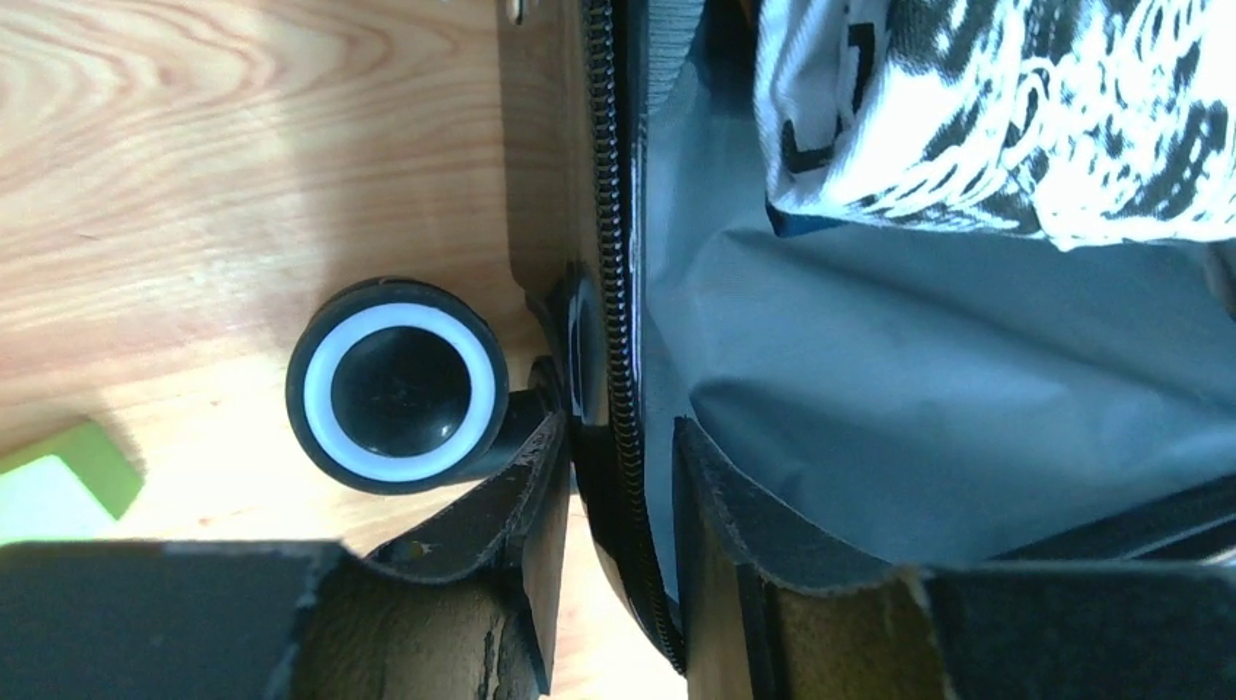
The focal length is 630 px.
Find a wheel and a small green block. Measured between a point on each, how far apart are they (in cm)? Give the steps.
Wheel: at (397, 368), depth ≈ 15.7 cm
Small green block: at (70, 481), depth ≈ 15.6 cm
Gap in the image plane ≈ 8.7 cm
Depth gap = 15.7 − 15.6 = 0.1 cm
Distance = √(gap in the image plane² + depth gap²) = √(8.7² + 0.1²) = 8.7 cm
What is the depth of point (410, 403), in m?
0.160
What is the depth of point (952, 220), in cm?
13.5
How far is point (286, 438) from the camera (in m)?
0.196
